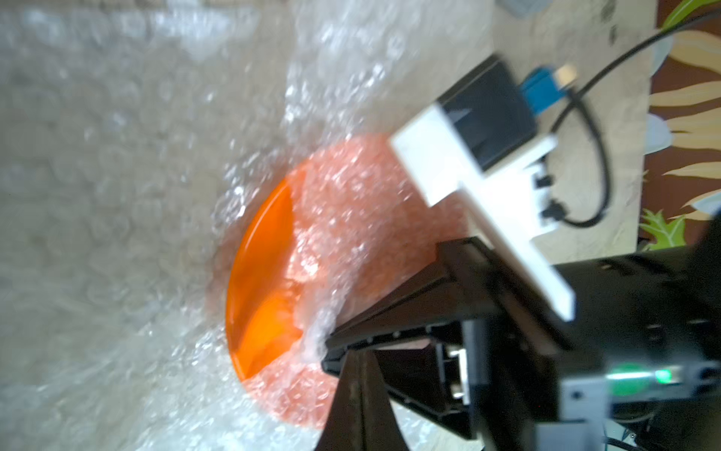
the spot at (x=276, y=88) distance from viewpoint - 11.6 cm
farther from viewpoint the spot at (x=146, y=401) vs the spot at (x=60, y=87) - the spot at (x=146, y=401)
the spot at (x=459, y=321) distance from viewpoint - 9.7 cm
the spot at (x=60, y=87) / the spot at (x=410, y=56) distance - 15.4 cm
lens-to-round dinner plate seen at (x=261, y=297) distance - 11.5 cm
